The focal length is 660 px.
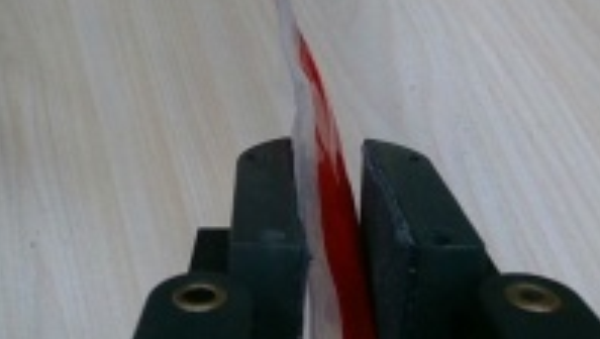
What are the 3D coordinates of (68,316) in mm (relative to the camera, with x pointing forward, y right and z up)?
(272, -97, -61)

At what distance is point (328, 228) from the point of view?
0.312 feet

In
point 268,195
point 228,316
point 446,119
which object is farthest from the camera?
point 446,119

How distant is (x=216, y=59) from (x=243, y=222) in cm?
24.0

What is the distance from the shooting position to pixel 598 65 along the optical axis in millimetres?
317

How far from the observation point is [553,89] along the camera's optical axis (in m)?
0.31

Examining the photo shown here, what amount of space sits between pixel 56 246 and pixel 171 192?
2.15 inches

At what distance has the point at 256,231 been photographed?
0.08 metres

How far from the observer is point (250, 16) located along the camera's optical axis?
12.67 inches

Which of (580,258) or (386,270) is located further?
(580,258)

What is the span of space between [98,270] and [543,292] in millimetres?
236

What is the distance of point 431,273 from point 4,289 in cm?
24.6

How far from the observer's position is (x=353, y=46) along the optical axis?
12.50 inches

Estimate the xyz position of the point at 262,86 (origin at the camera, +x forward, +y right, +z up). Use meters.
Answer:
(0.310, -0.018, 0.039)

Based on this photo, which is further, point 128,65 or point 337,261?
point 128,65

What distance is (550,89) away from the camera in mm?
312

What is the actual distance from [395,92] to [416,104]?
11 millimetres

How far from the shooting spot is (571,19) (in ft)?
1.07

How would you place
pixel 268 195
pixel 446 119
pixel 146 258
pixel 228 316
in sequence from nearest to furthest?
pixel 228 316 → pixel 268 195 → pixel 146 258 → pixel 446 119

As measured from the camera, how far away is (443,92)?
1.018 feet

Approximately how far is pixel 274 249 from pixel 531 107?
259 mm

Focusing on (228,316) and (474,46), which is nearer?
(228,316)

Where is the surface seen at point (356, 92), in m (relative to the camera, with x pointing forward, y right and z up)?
(0.310, 0.026, 0.036)
